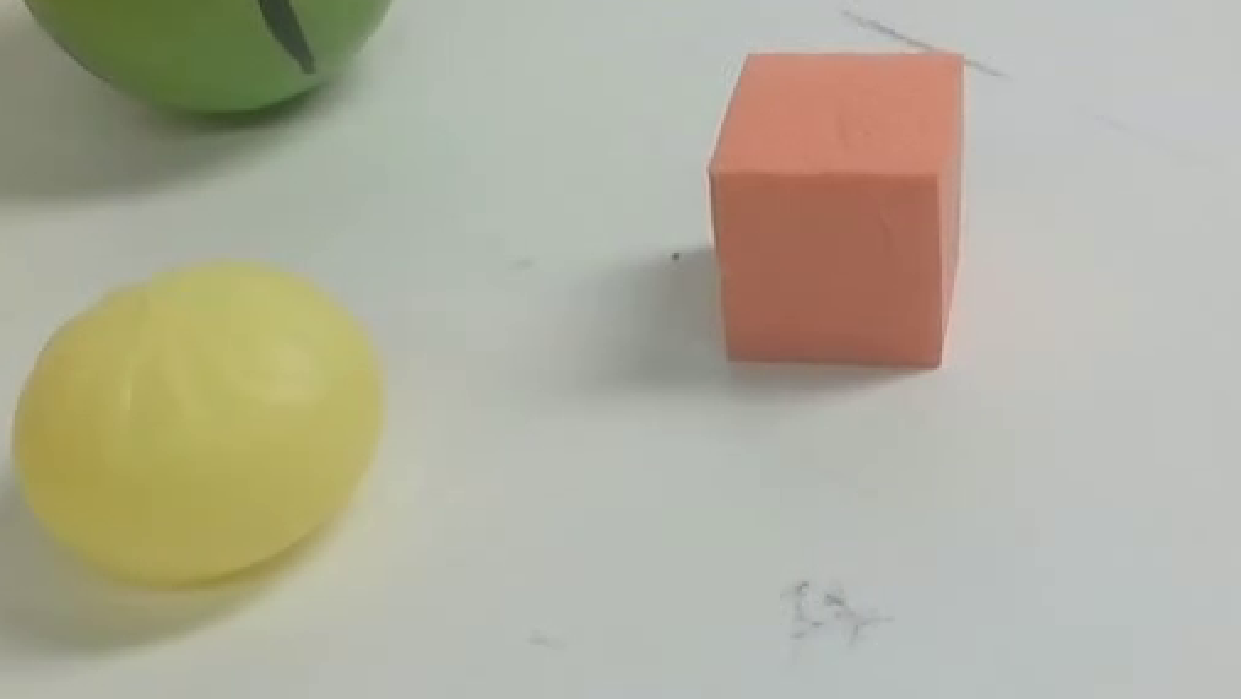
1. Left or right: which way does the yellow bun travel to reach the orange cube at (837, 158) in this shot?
right
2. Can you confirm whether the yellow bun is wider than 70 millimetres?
no
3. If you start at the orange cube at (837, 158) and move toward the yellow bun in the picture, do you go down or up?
down
